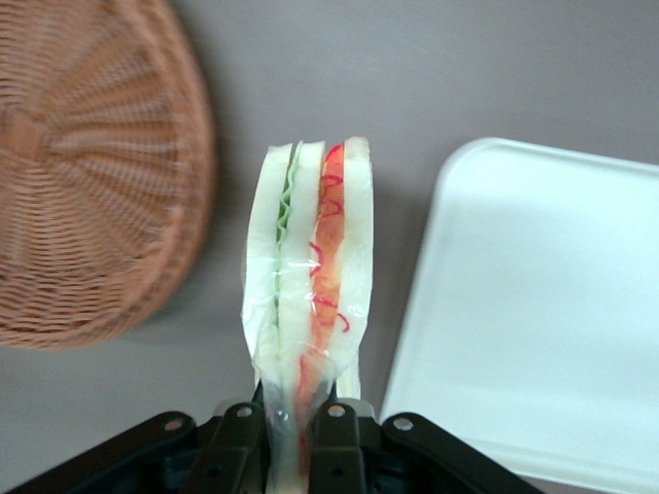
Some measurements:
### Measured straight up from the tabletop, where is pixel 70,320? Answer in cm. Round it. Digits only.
5

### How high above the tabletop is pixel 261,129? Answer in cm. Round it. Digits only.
0

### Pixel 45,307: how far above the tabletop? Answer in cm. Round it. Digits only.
3

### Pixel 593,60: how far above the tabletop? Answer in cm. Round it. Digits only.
0

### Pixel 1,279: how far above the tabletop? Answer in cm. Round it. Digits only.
2

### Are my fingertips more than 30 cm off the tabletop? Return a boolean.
false

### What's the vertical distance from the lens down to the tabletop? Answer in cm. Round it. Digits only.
29

